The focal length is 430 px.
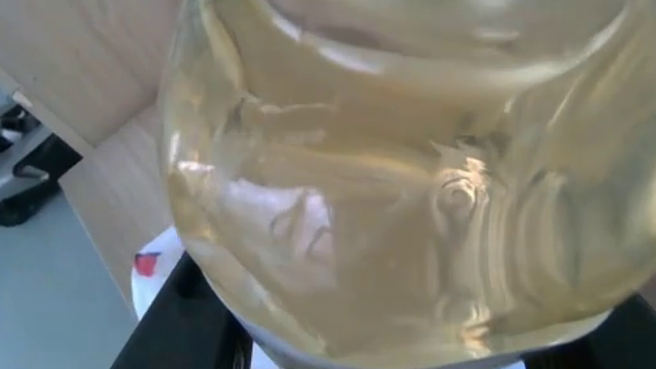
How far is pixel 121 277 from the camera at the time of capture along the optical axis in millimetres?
461

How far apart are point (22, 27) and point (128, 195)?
0.244 meters

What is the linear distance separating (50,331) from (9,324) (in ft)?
0.661

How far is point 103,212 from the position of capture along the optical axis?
53.9cm

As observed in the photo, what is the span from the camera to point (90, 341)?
1334 mm

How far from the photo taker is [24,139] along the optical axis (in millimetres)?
1664

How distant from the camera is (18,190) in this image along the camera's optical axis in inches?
63.30

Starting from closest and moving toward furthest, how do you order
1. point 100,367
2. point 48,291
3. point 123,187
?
point 123,187 → point 100,367 → point 48,291

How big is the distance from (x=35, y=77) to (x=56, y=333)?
3.775 feet

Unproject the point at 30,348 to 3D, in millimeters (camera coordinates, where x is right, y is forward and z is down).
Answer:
(-963, 1387, 535)

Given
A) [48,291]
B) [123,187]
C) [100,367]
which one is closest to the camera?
[123,187]

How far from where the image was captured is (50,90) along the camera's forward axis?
1.926 feet

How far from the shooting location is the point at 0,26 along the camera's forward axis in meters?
0.523

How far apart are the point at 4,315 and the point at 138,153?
137.6 centimetres

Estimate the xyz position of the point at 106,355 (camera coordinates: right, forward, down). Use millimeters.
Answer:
(-661, 1273, 512)

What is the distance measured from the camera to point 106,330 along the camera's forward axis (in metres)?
1.339

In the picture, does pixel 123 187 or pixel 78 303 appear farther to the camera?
pixel 78 303

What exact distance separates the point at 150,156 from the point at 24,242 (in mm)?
1526

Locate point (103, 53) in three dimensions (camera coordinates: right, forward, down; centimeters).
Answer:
(-31.3, 60.1, -18.3)

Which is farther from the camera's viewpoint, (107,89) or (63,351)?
(63,351)

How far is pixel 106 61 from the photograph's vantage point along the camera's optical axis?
608 mm

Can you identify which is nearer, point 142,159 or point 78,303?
point 142,159

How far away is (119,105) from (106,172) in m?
0.118
